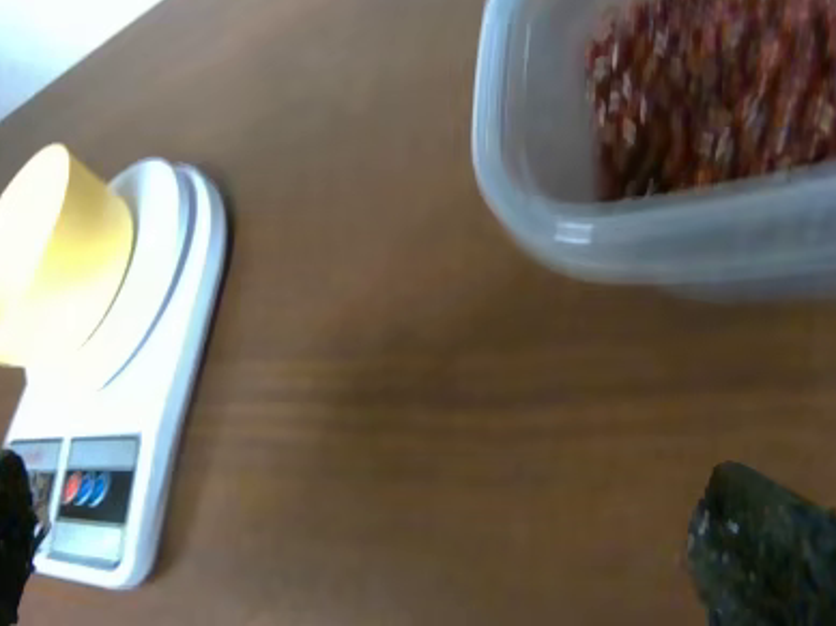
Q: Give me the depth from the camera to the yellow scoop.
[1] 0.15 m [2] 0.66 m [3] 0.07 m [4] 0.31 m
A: [4]
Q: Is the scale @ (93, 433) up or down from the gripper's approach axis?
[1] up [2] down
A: [2]
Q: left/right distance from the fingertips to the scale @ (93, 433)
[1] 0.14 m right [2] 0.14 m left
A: [2]
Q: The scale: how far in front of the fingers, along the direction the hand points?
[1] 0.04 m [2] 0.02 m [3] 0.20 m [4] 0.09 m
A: [3]
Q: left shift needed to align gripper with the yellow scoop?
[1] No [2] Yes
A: [2]
